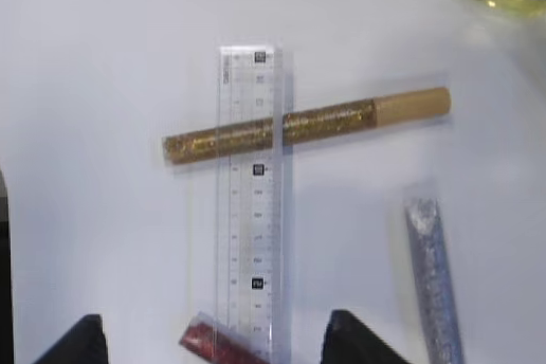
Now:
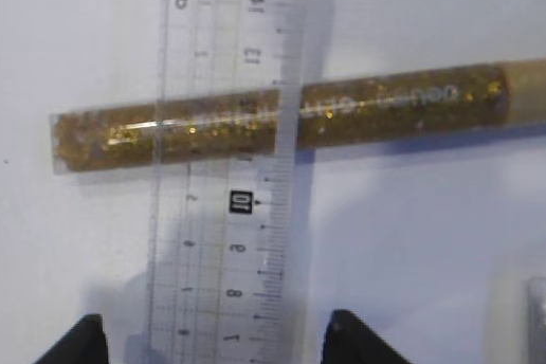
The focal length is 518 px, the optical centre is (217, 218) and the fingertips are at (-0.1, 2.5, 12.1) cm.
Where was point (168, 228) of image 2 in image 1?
[223, 190]
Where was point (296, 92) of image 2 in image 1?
[280, 118]
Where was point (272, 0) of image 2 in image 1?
[266, 77]
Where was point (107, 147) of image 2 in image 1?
[192, 151]
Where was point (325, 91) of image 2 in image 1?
[294, 116]
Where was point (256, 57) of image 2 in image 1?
[261, 103]
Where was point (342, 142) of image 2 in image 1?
[304, 139]
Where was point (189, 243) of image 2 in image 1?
[234, 198]
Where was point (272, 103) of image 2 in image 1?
[270, 123]
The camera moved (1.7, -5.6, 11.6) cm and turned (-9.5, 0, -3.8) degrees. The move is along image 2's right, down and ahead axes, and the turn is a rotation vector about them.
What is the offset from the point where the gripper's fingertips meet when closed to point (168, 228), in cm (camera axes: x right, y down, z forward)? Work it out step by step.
Same point in image 1: (223, 190)
Lens distortion: small
With the camera's turn undone = (223, 190) rotated by (9.5, 0, 3.8) degrees = (228, 103)
Shift in y = 103 - 228 = -125 px
Pixels from centre = 103 - 218 = -115 px
Depth = (focal length × move down - pixels from centre × move ahead) / shift = (518 × (-5.6) - (-115) × 11.6) / (-125) = (-2900.8 - (-1334)) / (-125) = -1566.8 / (-125) = 12.5 cm
Right of the camera = (x - centre x) × depth / focal length = (168 - 217) × 12.5 / 518 = -1.2 cm
Down from the camera = (y - centre y) × depth / focal length = (228 - 218) × 12.5 / 518 = 0.2 cm
From the fingertips = (right, down, depth) - fingertips = (-1.2, 0.2, 12.5) - (-0.1, 2.5, 12.1) = (-1.1, -2.3, 0.4) cm
Between the fingers? no
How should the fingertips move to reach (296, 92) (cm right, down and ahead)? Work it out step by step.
Same point in image 1: (280, 118)
Lens distortion: small
With the camera's turn undone = (280, 118) rotated by (9.5, 0, 3.8) degrees = (293, 30)
Shift in y = 30 - 92 = -62 px
Pixels from centre = 30 - 218 = -188 px
Depth = (focal length × move down - pixels from centre × move ahead) / shift = (518 × (-5.6) - (-188) × 11.6) / (-62) = (-2900.8 - (-2180.8)) / (-62) = -720 / (-62) = 11.6 cm
Right of the camera = (x - centre x) × depth / focal length = (296 - 217) × 11.6 / 518 = 1.8 cm
Down from the camera = (y - centre y) × depth / focal length = (92 - 218) × 11.6 / 518 = -2.8 cm
From the fingertips = (right, down, depth) - fingertips = (1.8, -2.8, 11.6) - (-0.1, 2.5, 12.1) = (1.9, -5.3, -0.5) cm
Between the fingers? no
